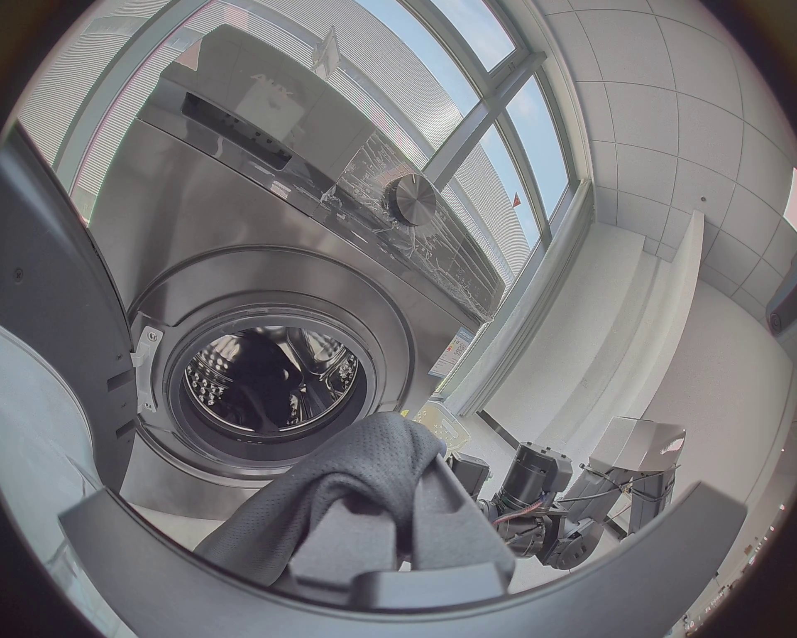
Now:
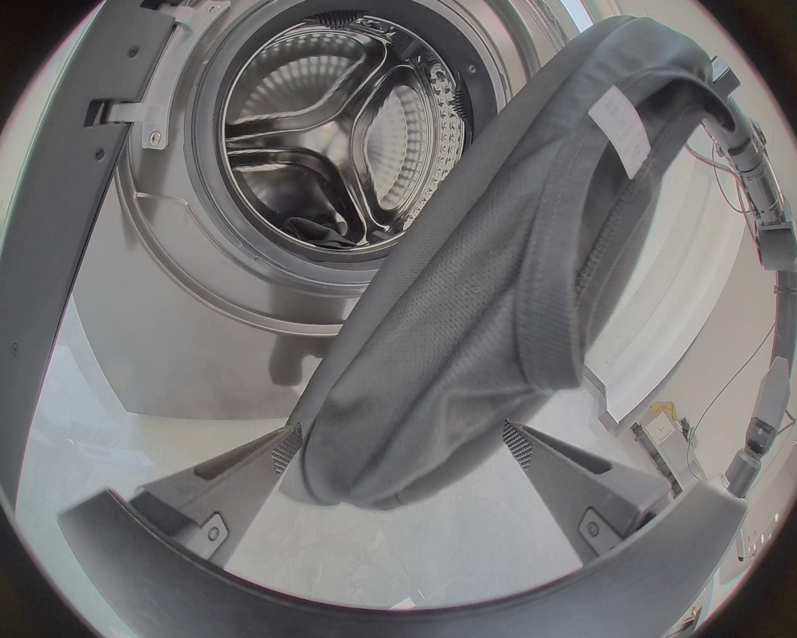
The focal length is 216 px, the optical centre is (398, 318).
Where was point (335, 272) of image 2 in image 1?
[261, 461]
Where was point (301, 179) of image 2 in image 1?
[250, 345]
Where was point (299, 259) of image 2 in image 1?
[239, 457]
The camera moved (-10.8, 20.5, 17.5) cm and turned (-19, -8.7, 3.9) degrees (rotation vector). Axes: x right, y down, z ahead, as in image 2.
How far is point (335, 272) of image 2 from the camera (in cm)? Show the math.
In image 1: (261, 461)
Lens distortion: too large to triangulate
Depth ≈ 23.1 cm
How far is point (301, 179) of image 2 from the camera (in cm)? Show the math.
In image 1: (250, 345)
Lens distortion: too large to triangulate
Depth ≈ 37.2 cm
